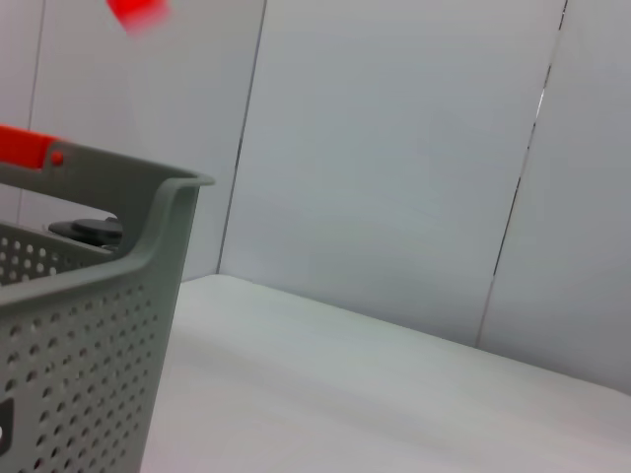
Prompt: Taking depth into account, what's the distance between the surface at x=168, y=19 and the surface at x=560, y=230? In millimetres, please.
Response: 541 mm

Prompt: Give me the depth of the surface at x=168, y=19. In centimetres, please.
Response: 66.0 cm

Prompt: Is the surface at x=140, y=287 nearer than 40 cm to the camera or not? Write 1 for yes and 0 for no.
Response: 1

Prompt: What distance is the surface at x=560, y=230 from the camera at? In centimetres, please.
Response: 77.7 cm

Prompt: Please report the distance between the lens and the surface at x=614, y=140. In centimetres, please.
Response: 75.0 cm

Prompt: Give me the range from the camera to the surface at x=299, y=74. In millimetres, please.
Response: 842 mm

